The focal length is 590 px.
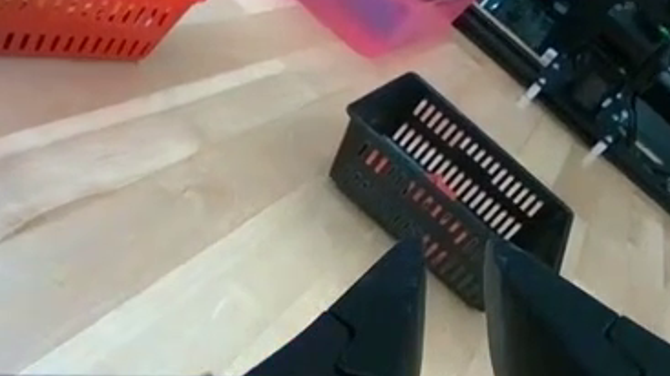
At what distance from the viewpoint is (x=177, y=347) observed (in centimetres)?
25.0

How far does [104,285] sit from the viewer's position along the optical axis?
0.829ft

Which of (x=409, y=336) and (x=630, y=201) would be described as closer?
(x=409, y=336)

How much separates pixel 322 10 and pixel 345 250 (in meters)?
0.28

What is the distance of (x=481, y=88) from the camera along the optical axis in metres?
0.64

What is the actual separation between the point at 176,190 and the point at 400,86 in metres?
0.18

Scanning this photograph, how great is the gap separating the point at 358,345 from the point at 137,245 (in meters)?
0.23

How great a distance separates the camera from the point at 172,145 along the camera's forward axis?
12.97 inches

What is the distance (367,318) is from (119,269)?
21.1cm

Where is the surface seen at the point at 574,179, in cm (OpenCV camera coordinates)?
(25.5, -0.9, 60.7)

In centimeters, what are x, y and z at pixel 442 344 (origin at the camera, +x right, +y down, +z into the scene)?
(6.1, 8.7, 33.1)

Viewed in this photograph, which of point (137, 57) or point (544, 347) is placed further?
point (137, 57)

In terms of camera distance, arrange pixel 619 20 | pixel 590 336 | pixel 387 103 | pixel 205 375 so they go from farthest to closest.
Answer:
1. pixel 619 20
2. pixel 387 103
3. pixel 205 375
4. pixel 590 336

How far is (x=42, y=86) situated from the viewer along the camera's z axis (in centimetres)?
30.9

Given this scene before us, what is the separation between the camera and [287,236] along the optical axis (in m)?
0.33

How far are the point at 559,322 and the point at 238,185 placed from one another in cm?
27.6

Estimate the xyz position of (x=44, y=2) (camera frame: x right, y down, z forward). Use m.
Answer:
(-0.136, -0.088, 0.289)

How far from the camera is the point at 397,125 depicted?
0.44m

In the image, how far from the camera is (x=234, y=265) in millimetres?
294

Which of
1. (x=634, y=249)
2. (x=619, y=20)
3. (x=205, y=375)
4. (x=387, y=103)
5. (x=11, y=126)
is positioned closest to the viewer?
(x=205, y=375)

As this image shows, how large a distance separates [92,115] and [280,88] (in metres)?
0.15

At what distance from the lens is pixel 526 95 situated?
0.71m

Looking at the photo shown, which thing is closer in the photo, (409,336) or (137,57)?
(409,336)
